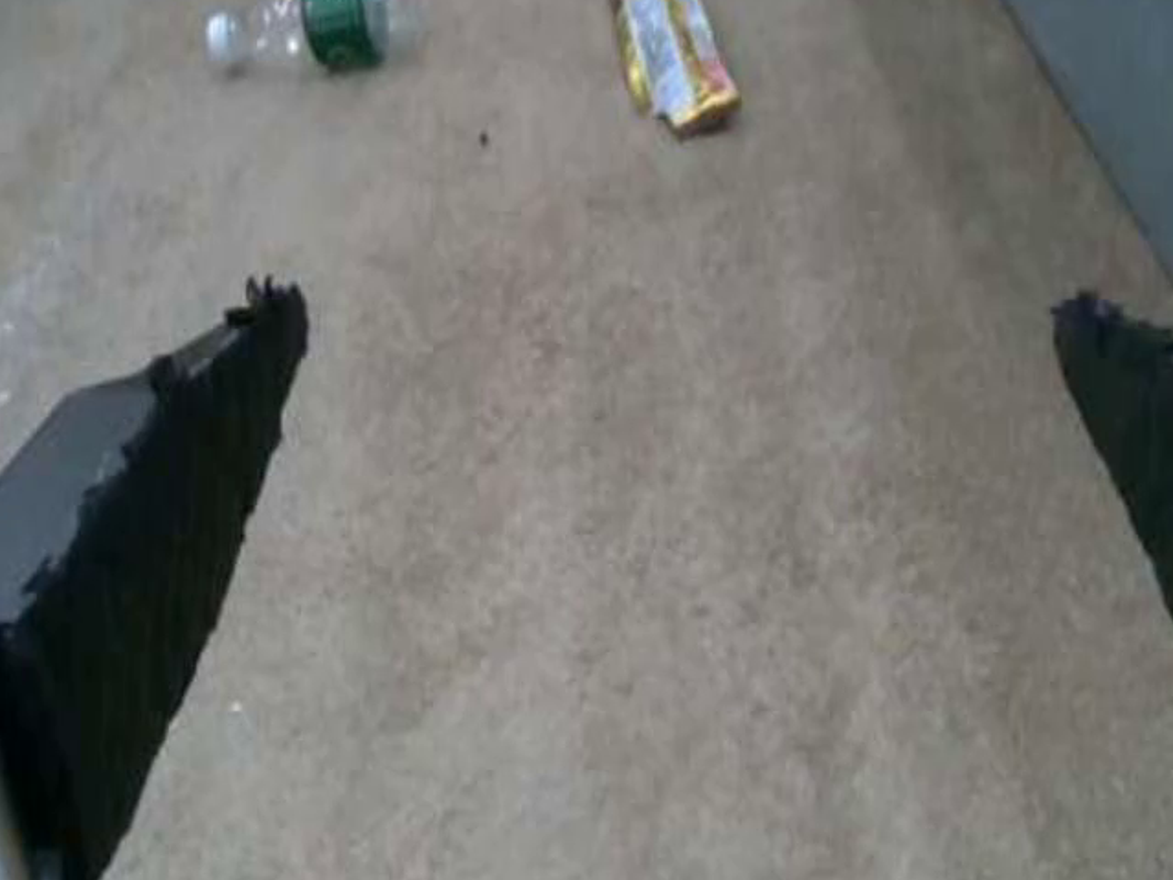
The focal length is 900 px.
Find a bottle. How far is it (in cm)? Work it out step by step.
Location: (344, 17)
Edges: (205, 45), (412, 4)
Apparent size = sqrt((412 - 205)^2 + (45 - 4)^2) = 211 px
True size ≈ 18.0 cm
Distance = focal length * true size / apparent size = 900 * 18.0 / 211 = 76.8 cm
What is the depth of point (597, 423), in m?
0.500
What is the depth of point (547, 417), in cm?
50.5
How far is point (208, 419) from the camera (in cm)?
9.0
